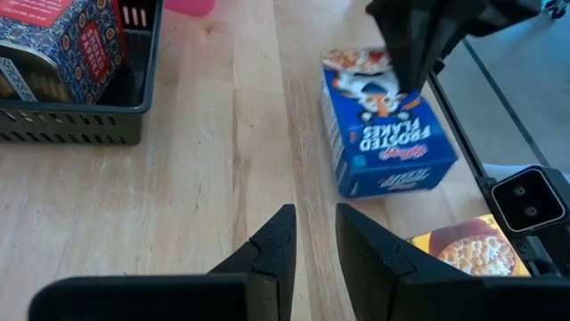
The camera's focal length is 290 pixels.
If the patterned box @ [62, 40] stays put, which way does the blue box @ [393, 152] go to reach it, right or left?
left
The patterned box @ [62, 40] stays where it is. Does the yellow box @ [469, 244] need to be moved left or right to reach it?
left
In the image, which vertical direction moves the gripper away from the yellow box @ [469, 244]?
up
